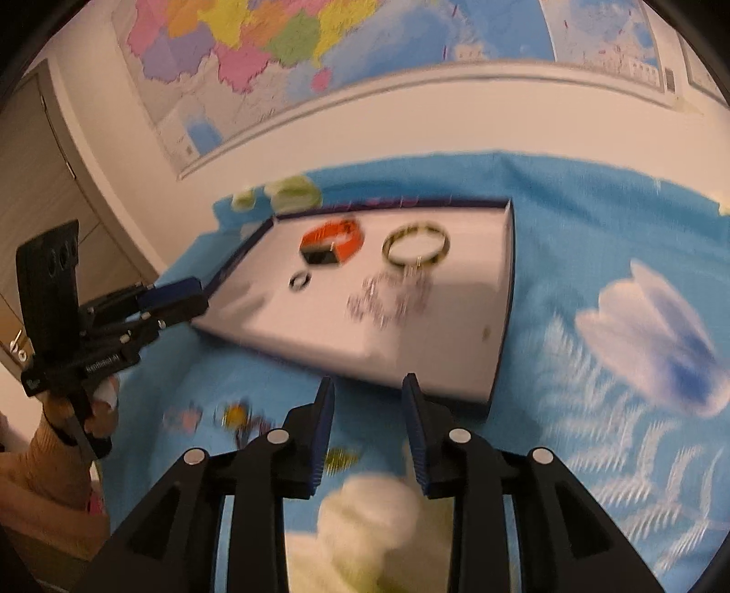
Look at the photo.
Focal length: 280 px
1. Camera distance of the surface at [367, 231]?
29 cm, roughly.
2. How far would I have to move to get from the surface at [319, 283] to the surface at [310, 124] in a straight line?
Looks like 25 cm.
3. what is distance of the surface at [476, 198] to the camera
Looks like 22 cm.
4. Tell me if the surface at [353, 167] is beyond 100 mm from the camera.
yes
